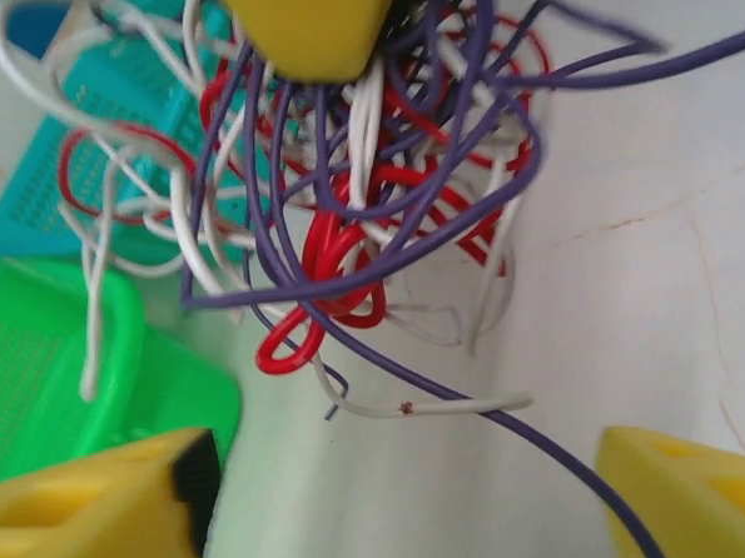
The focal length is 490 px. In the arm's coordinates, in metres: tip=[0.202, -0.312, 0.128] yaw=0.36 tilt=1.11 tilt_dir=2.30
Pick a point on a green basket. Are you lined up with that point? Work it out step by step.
Green basket: pixel (162, 397)
Spot straight below the gripper: (596, 499)
Gap right in the picture ≈ -0.182 m
Gap up in the picture ≈ 0.053 m
Picture right, in the arm's axes = (cos(yaw), sin(yaw)) = (cos(0.36), sin(0.36)) = (0.936, 0.352)
Picture up, in the arm's axes = (-sin(yaw), cos(yaw)) = (-0.352, 0.936)
Move = gap right × picture right + gap up × picture up = -0.182 × (0.936, 0.352) + 0.053 × (-0.352, 0.936) = (-0.189, -0.014) m
Target = tip + move = (0.202, -0.312) + (-0.189, -0.014) = (0.013, -0.326) m
Distance to move = √((-0.189)² + (-0.014)²) = 0.190 m
Lined up (within 0.02 m)? 0.190 ≥ 0.02, so no
